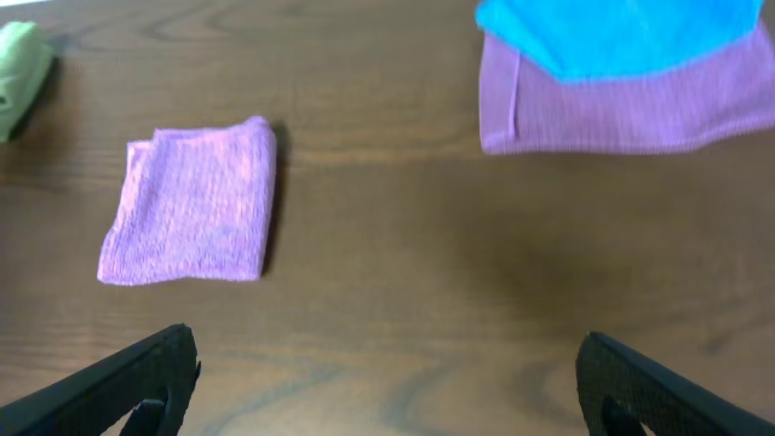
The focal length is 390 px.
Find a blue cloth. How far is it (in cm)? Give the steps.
Location: (593, 40)
Edges: (504, 40), (735, 40)
Apparent size = 735 - 504 = 231 px
Physical size ≈ 20.9 cm
Distance = focal length · physical size / apparent size = 390 · 20.9 / 231 = 35.3 cm
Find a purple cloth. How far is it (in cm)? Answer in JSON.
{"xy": [187, 231], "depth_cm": 34.6}
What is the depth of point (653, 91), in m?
0.358
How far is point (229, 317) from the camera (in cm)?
32.5
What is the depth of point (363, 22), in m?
0.463
